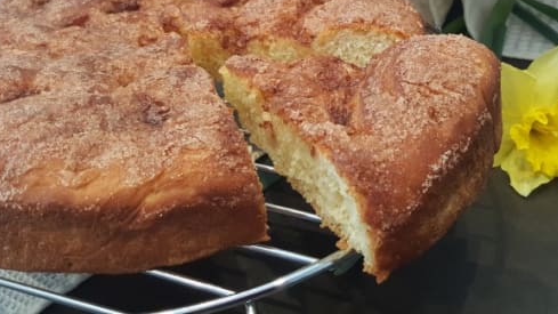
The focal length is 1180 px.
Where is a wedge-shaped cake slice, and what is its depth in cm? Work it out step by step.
Position in the image: (378, 138)
Edges: (227, 99), (492, 157)
Apparent span = √((492 − 227)² + (157 − 99)²) = 271 px
Physical span ≈ 12.2 cm
Distance from the camera = focal length × physical span / apparent span = 1180 × 12.2 / 271 = 53.1 cm
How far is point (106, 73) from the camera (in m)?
0.56
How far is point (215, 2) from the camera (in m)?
0.63
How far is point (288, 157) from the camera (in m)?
0.55
